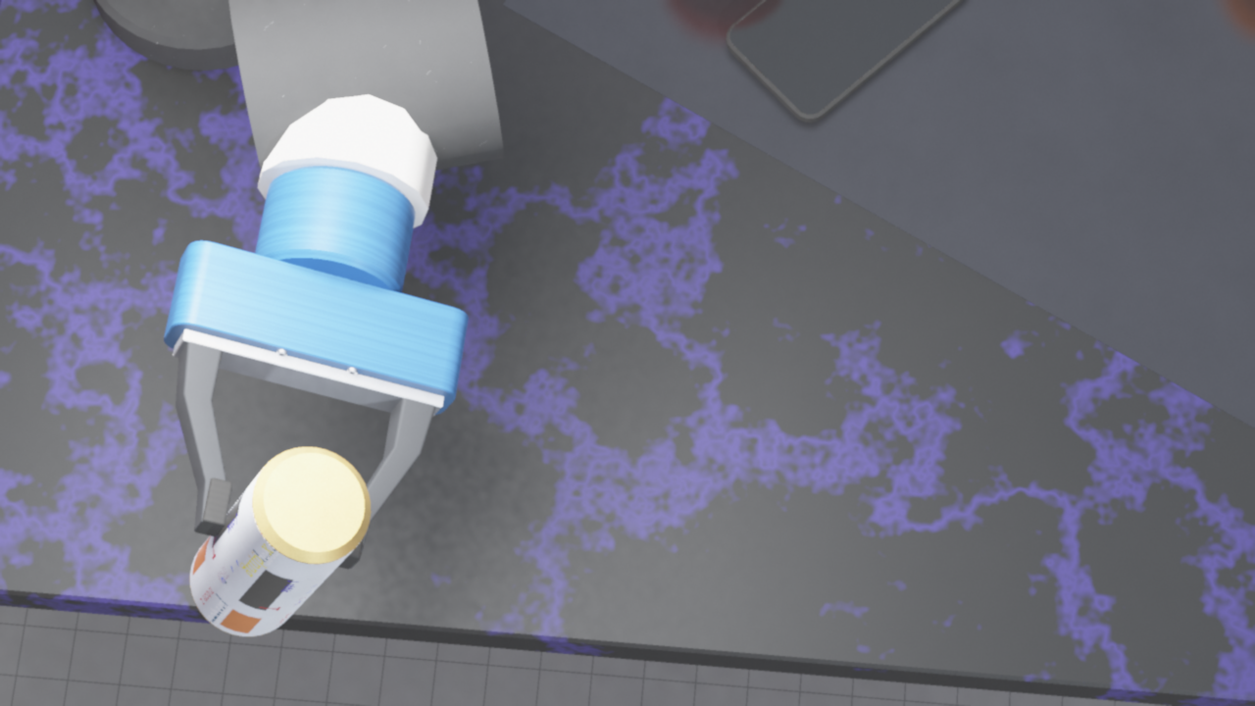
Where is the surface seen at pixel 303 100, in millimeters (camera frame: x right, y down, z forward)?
(-152, -119, 1364)

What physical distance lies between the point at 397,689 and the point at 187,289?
2.855 ft

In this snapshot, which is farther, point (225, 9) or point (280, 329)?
point (225, 9)

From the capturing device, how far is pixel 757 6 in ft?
5.463

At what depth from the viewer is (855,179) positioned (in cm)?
163.6

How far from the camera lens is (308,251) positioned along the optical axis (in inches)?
52.74

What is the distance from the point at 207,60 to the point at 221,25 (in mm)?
24

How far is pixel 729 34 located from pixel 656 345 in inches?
7.53

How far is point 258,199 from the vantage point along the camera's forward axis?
5.361 ft

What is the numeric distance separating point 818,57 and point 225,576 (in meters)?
0.524

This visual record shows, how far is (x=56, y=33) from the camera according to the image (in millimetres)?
1671

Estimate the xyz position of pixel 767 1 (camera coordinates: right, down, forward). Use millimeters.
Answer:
(80, -202, 1666)

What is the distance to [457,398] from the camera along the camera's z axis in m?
1.592

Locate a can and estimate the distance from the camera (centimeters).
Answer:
(280, 541), 124.9 centimeters

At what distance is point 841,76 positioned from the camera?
1.649 metres

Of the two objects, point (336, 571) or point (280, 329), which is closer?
point (280, 329)

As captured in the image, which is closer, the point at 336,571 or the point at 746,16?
the point at 336,571

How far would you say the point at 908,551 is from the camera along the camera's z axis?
1.561 meters
